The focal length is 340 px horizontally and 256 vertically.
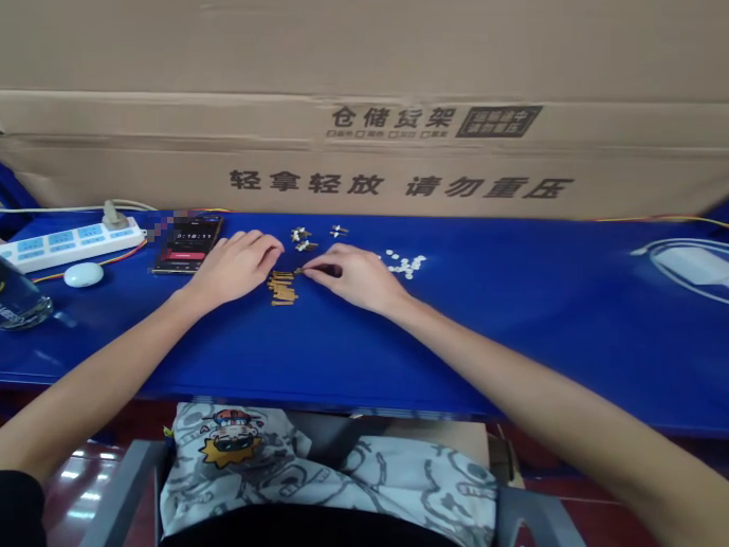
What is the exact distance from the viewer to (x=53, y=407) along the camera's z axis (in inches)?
8.46

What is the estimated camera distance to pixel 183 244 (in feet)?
1.460

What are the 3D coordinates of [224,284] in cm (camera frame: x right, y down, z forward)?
(-15.6, 1.6, 35.3)

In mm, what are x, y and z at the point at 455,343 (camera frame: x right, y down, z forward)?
(80, 87, 354)

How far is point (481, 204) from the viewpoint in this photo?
0.604m

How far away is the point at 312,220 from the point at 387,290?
24.7 cm

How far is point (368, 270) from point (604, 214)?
1.458 feet

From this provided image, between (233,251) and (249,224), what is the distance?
0.165 meters

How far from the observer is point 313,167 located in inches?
18.95

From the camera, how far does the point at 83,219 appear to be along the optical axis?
488mm

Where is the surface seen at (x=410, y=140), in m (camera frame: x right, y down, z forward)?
(0.053, -0.223, 0.458)

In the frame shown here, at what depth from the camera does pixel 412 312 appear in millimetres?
380

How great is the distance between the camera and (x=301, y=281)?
0.440m

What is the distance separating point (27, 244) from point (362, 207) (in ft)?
1.704

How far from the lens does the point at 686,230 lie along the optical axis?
0.702 m

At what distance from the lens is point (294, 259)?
0.469 metres
